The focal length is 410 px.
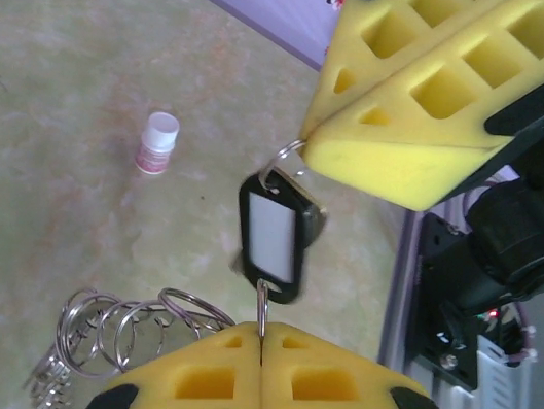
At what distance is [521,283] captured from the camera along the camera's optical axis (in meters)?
0.335

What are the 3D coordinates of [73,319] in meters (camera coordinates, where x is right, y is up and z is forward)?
(-0.127, -0.074, 0.255)

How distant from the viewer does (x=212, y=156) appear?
1.319ft

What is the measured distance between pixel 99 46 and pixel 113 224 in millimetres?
231

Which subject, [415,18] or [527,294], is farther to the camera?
[527,294]

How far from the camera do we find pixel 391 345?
0.356m

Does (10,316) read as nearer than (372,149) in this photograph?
No

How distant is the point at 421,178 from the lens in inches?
3.70

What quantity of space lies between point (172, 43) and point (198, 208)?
0.826ft

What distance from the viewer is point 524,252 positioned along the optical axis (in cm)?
31.8

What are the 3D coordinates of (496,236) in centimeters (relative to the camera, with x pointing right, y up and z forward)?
(18.3, -2.6, 33.5)

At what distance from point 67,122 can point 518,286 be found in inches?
16.08

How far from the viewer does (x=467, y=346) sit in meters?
0.381

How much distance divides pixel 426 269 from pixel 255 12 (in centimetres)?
48.1

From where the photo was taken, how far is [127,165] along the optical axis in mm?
348

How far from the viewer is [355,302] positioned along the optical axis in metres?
0.370

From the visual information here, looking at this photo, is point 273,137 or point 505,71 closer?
point 505,71
